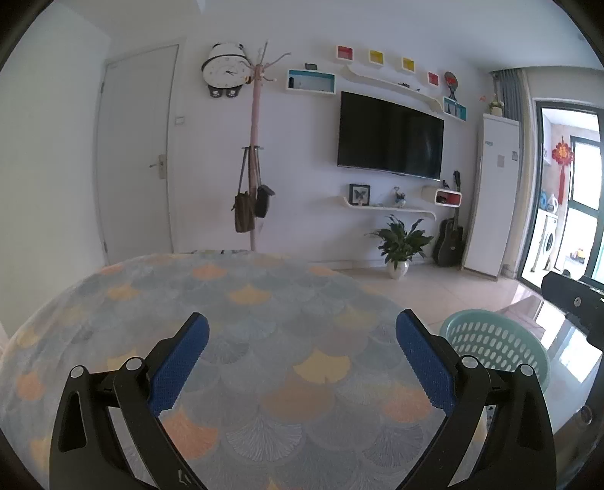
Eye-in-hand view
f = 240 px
Question: Does the pink coat stand near (256,149) appear closer to the camera than the spot at pixel (157,243) in this picture?
[A] No
[B] Yes
Answer: [B]

Question: How much distance separates the camera from the panda clock near (226,71)?
[A] 78 centimetres
[B] 409 centimetres
[C] 136 centimetres
[D] 235 centimetres
Answer: [C]

Question: How far from the potted plant near (400,244) is the tabletop near (265,301)?
[A] 317 centimetres
[B] 169 centimetres
Answer: [B]

Question: How far into the scene is the pale green perforated basket near (494,341), counting from the camera?
[A] 37 centimetres
[B] 19 centimetres
[C] 26 centimetres
[D] 13 centimetres
Answer: [A]

Question: Does the camera see the potted plant near (400,244) from a shorter distance than the tabletop near (265,301)?
[A] No
[B] Yes
Answer: [A]

Question: Where along the depth axis is the dark television near (391,140), counting from the camera?
[A] 320 centimetres
[B] 173 centimetres
Answer: [B]

Question: Is the spot at pixel (131,337) or the spot at pixel (376,272) the nearer one?
[A] the spot at pixel (376,272)
[B] the spot at pixel (131,337)
Answer: [B]

